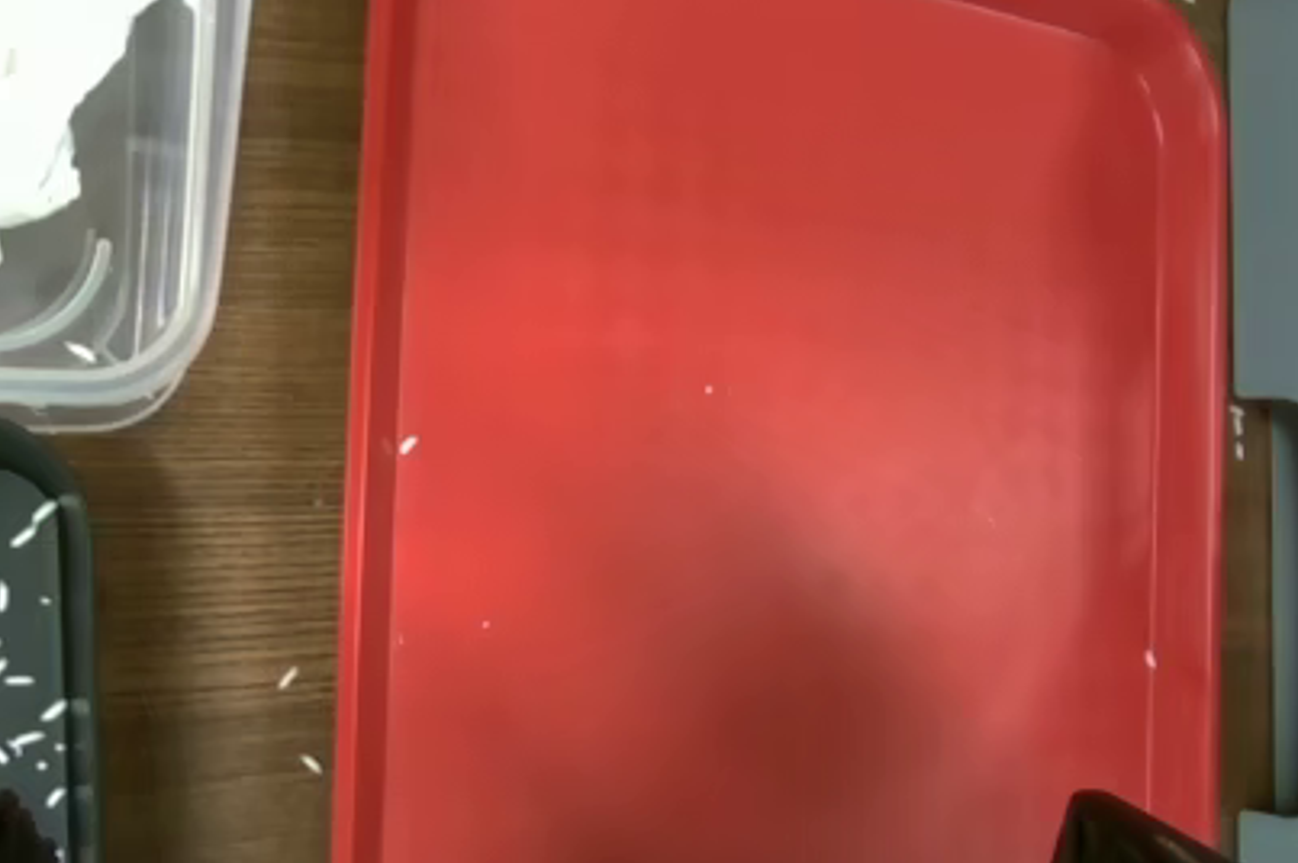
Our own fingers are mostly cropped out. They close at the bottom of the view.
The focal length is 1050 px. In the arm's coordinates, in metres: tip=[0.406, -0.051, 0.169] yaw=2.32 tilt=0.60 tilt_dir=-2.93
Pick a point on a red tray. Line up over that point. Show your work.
Red tray: at (790, 391)
Where the gripper would land: (310, 641)
Error right in the image ≈ 0.140 m
Error up in the image ≈ 0.072 m
Image right, in the arm's axes = (cos(yaw), sin(yaw)) = (cos(2.32), sin(2.32)) = (-0.681, 0.732)
Image up, in the arm's axes = (-sin(yaw), cos(yaw)) = (-0.732, -0.681)
Move = error right · image right + error up · image up = 0.140 · (-0.681, 0.732) + 0.072 · (-0.732, -0.681) = (-0.148, 0.053) m
Target = tip + move = (0.406, -0.051) + (-0.148, 0.053) = (0.258, 0.002) m
Length of the move = √((-0.148)² + 0.053²) = 0.157 m
Lined up already (within 0.02 m)? 0.157 ≥ 0.02, so no
